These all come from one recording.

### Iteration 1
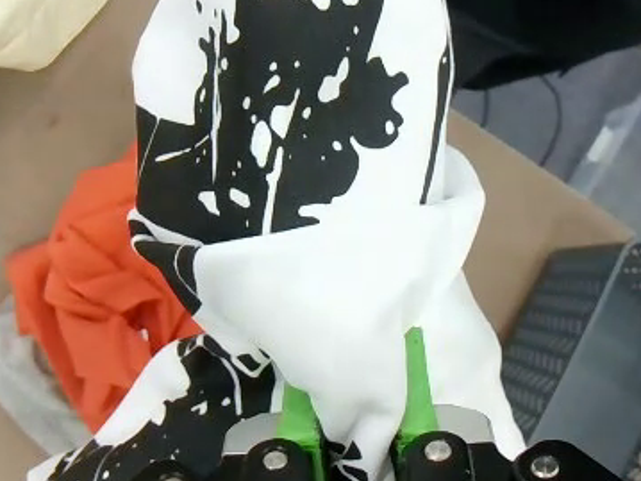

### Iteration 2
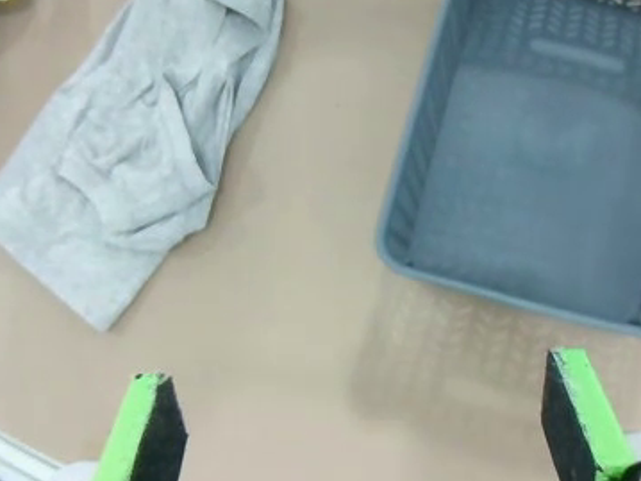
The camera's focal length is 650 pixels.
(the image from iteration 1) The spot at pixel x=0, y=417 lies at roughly 50.1 centimeters from the camera.
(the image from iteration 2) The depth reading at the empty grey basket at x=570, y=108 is 51.5 centimeters.

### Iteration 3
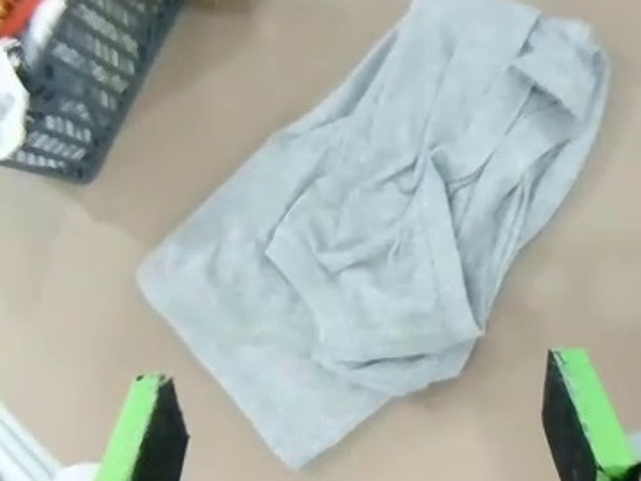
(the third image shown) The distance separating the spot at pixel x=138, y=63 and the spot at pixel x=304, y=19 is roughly 15.6 centimeters.
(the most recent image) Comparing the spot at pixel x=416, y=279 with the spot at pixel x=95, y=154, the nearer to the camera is the spot at pixel x=416, y=279.
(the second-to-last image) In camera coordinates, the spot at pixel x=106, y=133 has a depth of 57.6 centimeters.
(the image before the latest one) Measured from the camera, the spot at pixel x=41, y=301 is 59.3 centimeters away.
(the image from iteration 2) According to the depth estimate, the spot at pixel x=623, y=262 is 49.0 centimeters from the camera.
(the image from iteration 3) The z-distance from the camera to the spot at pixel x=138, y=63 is 54.7 centimeters.
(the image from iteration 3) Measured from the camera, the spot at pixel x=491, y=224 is 40.6 centimeters away.
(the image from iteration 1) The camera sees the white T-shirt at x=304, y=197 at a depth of 11.2 centimeters.
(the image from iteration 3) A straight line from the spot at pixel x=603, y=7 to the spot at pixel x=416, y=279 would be 23.9 centimeters long.
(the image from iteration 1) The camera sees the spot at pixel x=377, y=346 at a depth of 11.3 centimeters.
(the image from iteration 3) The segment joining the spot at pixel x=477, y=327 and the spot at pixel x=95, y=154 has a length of 36.3 centimeters.
